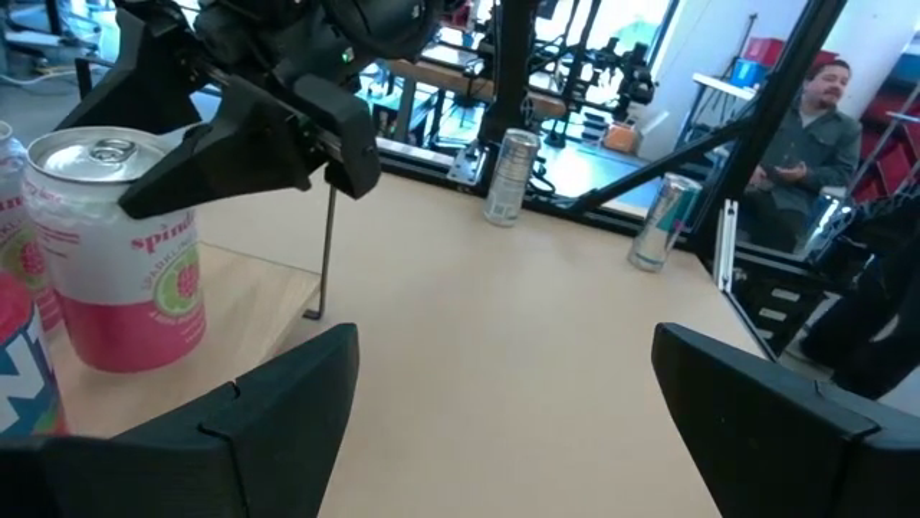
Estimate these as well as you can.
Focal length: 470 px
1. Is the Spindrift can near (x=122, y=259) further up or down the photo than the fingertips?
up
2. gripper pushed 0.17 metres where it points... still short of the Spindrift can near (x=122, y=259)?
no
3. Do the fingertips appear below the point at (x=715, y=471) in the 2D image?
no
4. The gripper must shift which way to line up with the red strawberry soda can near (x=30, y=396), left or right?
left
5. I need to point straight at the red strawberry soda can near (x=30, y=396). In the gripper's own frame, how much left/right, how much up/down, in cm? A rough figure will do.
17 to the left, 5 down
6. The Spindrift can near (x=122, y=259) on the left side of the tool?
yes
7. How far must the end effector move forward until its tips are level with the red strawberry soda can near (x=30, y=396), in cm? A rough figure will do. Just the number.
4
